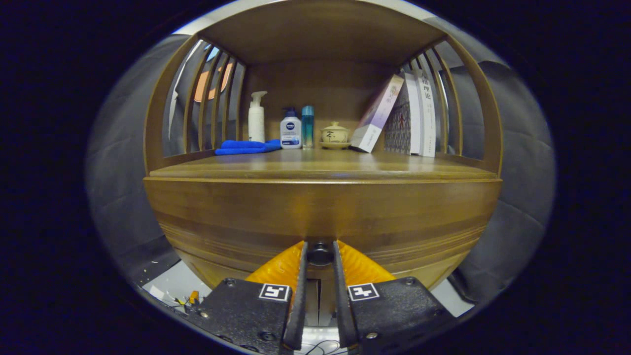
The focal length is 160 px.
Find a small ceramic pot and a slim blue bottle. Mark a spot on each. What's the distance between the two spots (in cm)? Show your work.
Small ceramic pot: at (333, 133), depth ~ 38.4 cm
Slim blue bottle: at (307, 110), depth ~ 39.7 cm
Gap in the image plane ~ 11.0 cm
Depth gap = 39.7 - 38.4 = 1.3 cm
Distance = sqrt(gap in the image plane**2 + depth gap**2) = sqrt(11.0**2 + 1.3**2) = 11.1 cm
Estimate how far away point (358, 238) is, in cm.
14.9
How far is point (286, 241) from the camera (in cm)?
15.1
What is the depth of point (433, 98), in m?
0.256
